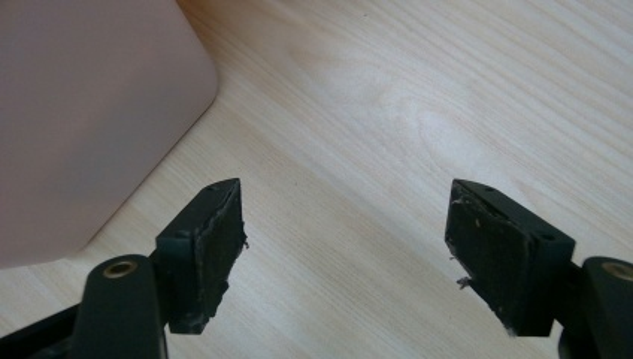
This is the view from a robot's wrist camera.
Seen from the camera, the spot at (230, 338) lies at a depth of 17.8 cm.
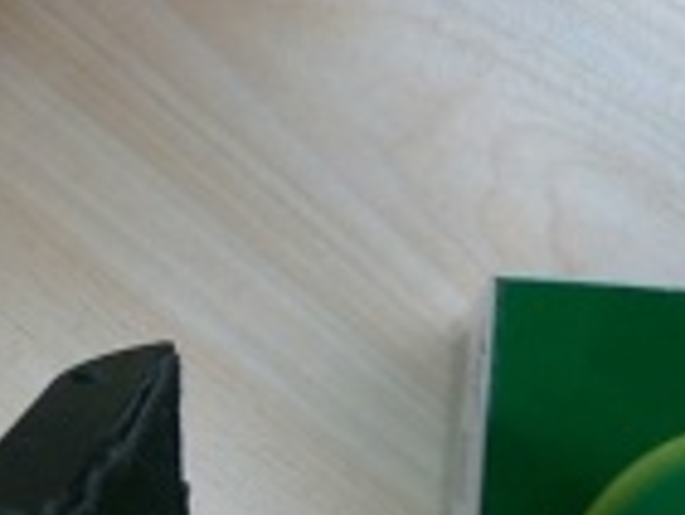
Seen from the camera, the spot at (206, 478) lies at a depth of 20.6 cm.
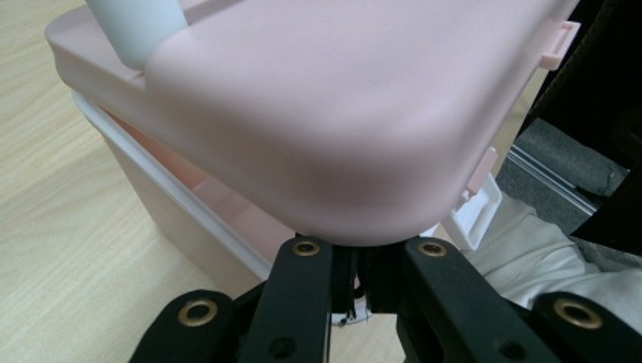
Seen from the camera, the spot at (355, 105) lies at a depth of 6.8 cm.
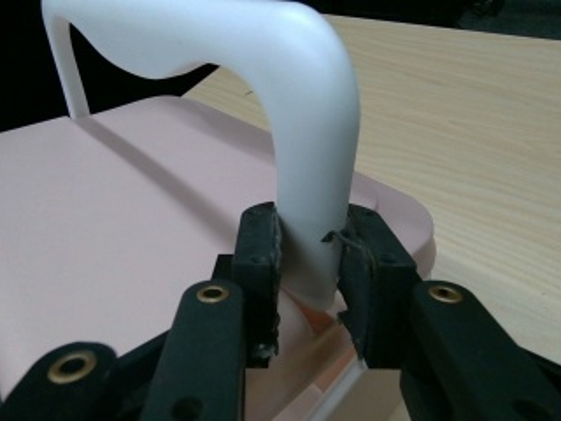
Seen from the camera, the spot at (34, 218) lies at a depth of 14.7 cm.
